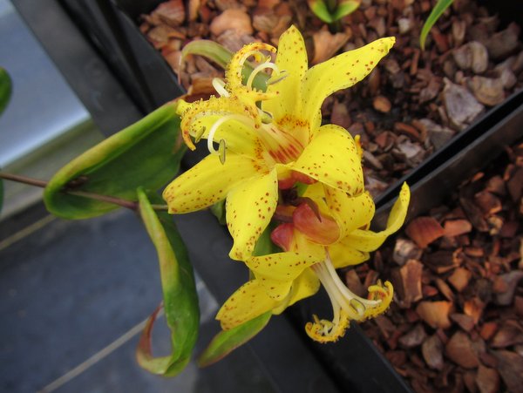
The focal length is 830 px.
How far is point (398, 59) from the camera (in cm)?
33.9
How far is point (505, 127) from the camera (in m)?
0.277
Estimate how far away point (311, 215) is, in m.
0.214
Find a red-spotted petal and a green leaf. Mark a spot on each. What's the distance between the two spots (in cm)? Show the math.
Red-spotted petal: at (209, 182), depth ≈ 21.0 cm
Green leaf: at (171, 292), depth ≈ 22.7 cm
Gap across the image ≈ 3.2 cm
Depth gap = 22.7 − 21.0 = 1.7 cm
Straight-line distance = √(gap across the image² + depth gap²) = √(3.2² + 1.7²) = 3.6 cm
